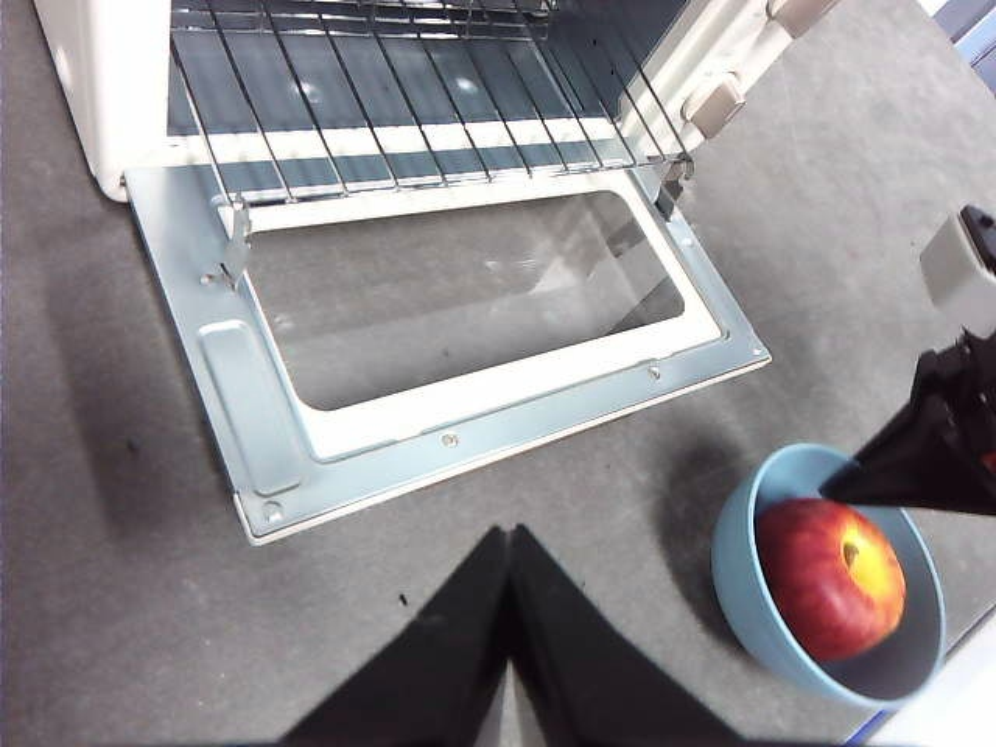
Input: Down or up in the image: which way moves the gripper toward the bowl at pixel 880,677?
1. up
2. down
Output: 2
Input: Would shifting the apple at pixel 834,579 to the right be the way to align it with the stationary gripper?
1. No
2. Yes
Output: 1
Input: Does a forward translation of 3 inches leave the gripper's fingertips short of the point level with the bowl at pixel 880,677?
1. No
2. Yes
Output: 2
Input: From the camera's perspective, does the hand sit right or left of the bowl at pixel 880,677?
1. left
2. right
Output: 1
